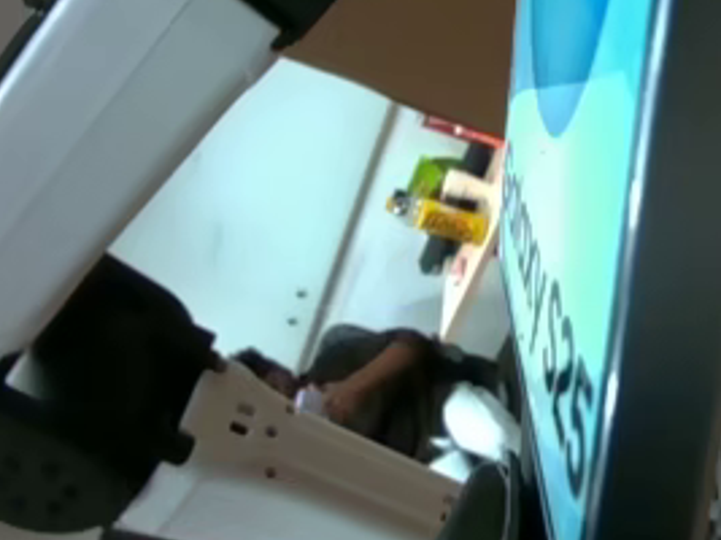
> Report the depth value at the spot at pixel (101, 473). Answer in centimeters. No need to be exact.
37
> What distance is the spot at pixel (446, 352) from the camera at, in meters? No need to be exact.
2.55
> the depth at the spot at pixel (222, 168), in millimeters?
3033
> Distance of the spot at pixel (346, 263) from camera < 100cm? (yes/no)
no
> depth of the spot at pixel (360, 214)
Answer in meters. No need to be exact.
3.03
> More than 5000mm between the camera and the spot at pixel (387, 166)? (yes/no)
no
